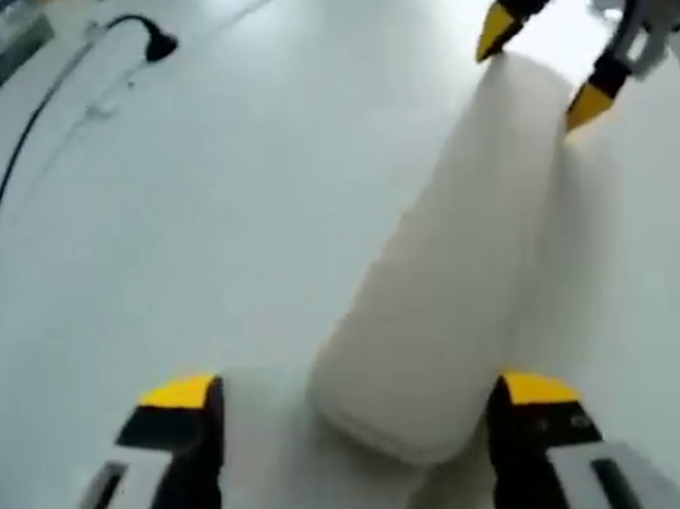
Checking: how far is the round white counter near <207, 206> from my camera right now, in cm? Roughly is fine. ~16 centimetres
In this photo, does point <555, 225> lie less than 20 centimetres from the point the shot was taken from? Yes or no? yes
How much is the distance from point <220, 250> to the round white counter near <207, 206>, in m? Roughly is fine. ~0.03 metres
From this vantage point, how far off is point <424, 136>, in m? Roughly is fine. ~0.17 metres
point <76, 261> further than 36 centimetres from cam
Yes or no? no
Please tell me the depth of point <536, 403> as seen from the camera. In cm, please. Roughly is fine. ~8 centimetres
